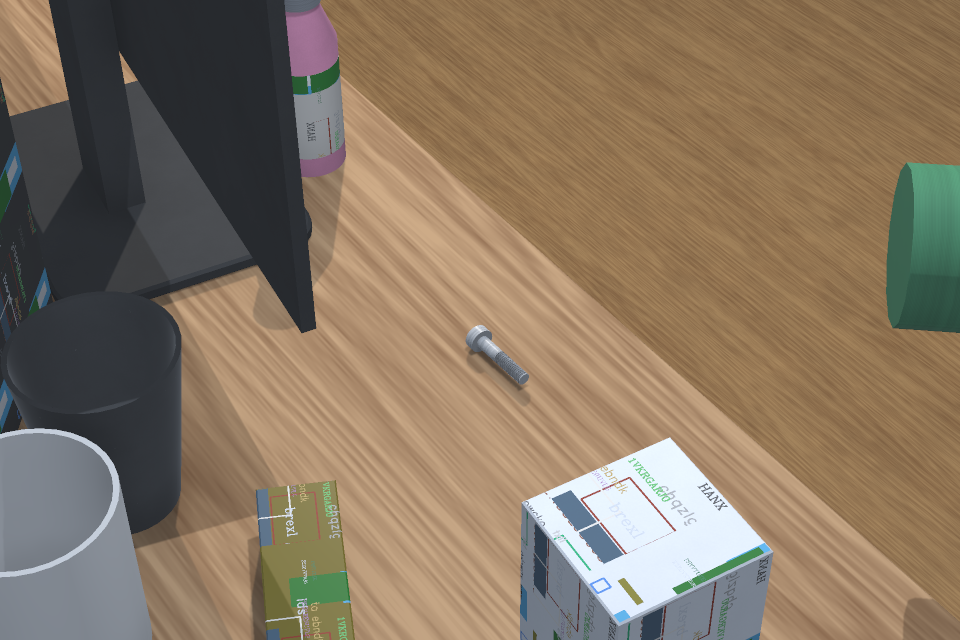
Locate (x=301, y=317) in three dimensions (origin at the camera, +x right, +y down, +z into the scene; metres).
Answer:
(-0.089, -0.001, 0.854)

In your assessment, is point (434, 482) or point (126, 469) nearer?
point (126, 469)

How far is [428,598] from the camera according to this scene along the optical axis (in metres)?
0.891

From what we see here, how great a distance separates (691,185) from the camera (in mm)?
2516

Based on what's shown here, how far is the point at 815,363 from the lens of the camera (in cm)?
223.7

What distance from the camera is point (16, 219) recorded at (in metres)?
0.968

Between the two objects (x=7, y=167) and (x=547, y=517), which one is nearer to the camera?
(x=547, y=517)

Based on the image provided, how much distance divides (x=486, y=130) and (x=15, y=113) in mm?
1455

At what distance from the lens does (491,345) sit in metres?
1.015

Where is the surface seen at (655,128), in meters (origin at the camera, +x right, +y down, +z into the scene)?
(0.267, -0.291, 2.620)

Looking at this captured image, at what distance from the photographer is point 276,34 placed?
74.4 cm

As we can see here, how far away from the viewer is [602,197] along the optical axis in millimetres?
2497

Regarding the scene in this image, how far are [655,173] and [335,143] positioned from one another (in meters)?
1.438

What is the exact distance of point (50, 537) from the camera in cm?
87.8

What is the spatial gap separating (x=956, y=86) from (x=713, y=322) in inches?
27.39

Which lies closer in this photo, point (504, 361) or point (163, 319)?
point (163, 319)

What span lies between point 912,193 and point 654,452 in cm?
14.9
